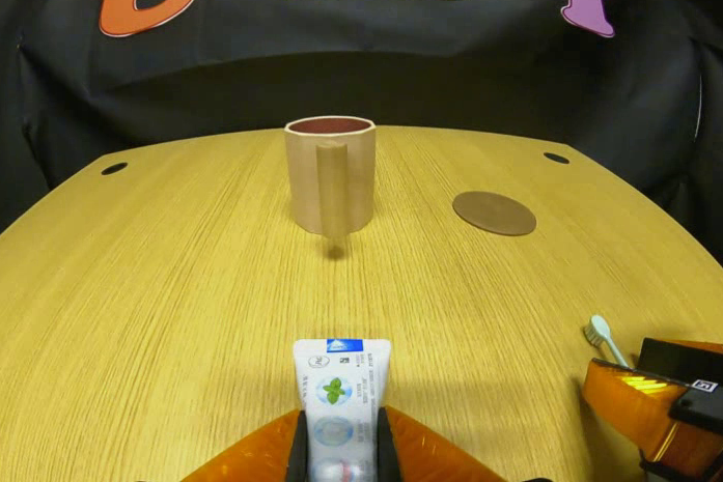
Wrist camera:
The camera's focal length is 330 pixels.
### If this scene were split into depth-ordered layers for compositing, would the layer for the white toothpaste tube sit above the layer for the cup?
yes

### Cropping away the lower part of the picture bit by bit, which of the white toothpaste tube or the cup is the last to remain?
the cup

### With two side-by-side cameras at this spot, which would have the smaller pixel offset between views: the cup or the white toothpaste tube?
the cup

